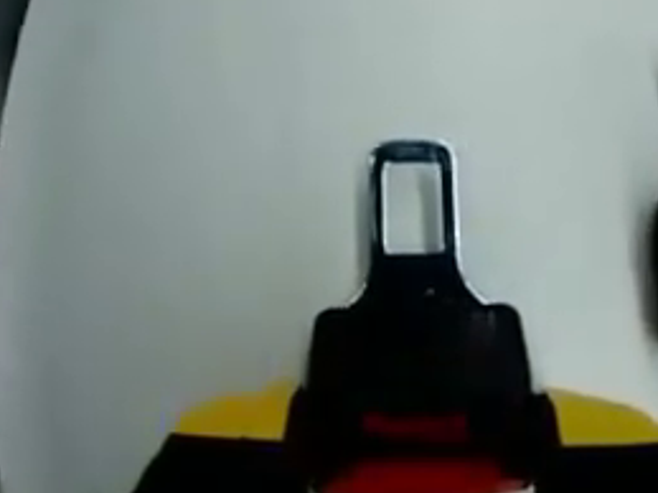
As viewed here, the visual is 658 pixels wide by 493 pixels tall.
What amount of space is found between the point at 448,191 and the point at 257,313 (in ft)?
0.198

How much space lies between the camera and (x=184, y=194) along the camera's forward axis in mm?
152

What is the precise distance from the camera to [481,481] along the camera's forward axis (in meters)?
0.107

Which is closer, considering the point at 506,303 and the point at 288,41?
the point at 506,303

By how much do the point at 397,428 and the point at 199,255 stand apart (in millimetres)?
73

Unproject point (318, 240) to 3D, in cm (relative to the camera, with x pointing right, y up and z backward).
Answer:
(-0.3, 0.2, -14.4)

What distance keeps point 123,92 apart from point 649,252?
168 millimetres

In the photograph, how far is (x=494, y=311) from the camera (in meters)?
0.123

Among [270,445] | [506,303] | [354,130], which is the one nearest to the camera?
[270,445]

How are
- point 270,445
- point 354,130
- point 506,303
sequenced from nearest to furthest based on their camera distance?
point 270,445 < point 506,303 < point 354,130

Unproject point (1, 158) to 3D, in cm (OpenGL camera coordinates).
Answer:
(-11.9, 2.6, -16.6)

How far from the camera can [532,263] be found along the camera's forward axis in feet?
0.442

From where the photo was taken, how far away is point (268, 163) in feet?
0.494

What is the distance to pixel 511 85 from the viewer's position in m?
0.145

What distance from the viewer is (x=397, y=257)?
0.135m

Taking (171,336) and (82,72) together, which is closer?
(171,336)

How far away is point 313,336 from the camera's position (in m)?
0.129

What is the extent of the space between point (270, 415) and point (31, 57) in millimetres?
162

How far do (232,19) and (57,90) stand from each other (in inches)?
2.71

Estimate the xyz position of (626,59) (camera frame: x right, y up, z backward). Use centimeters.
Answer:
(9.2, 5.6, -14.1)

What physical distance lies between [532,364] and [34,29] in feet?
0.683

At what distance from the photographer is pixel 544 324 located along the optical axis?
13.2 cm

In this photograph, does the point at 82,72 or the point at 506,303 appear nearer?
the point at 506,303
